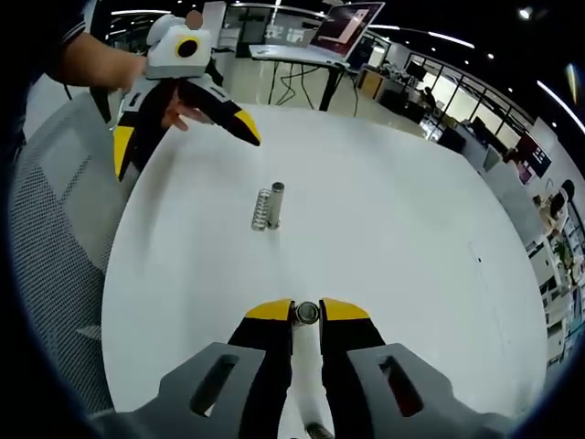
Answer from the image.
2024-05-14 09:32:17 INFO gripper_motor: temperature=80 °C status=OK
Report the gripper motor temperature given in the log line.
80 °C

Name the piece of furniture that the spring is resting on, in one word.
Table

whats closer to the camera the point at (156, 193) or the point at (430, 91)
the point at (156, 193)

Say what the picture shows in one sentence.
A wide-angle view shows two black and yellow grippers at a white table with a spring and small metal cylindrical parts, in an office.

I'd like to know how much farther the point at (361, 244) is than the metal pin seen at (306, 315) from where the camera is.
roughly 0.112 metres

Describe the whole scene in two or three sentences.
A white table with rounded edges stands in an open office, with a coil spring and a metal cylinder lying side by side on it. A gripper with yellow-tipped black fingers holds a round metal piece in the foreground, while a person's hand holds another black and yellow gripper at the upper left. Desks, a laptop and ceiling lights are visible in the background.

